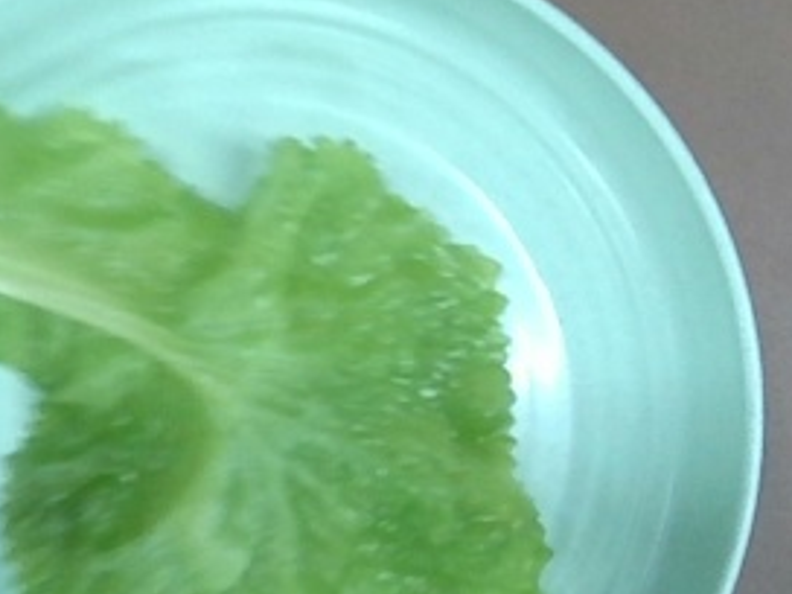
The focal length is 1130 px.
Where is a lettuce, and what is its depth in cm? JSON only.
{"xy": [272, 528], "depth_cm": 21.6}
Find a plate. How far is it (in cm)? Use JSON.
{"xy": [228, 33], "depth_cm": 22.0}
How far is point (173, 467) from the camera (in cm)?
21.5
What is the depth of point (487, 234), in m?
0.234
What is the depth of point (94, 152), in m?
0.214
